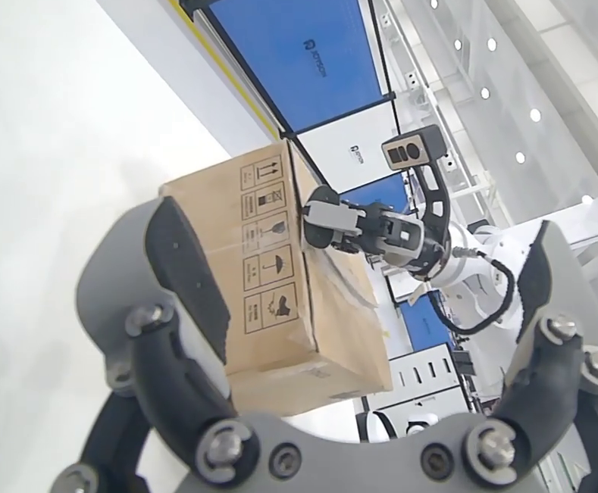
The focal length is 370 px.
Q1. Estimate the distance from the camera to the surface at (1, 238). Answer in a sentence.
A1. Seen from the camera, the surface at (1, 238) lies at a depth of 26.9 cm.

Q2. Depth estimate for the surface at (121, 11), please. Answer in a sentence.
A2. Measured from the camera, the surface at (121, 11) is 158.7 cm away.

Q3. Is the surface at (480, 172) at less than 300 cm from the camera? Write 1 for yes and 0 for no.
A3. 0

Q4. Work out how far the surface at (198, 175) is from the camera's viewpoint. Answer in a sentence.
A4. The camera depth at the surface at (198, 175) is 42.3 cm.

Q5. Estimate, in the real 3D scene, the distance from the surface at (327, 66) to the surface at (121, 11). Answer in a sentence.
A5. The distance from the surface at (327, 66) to the surface at (121, 11) is 159.3 cm.

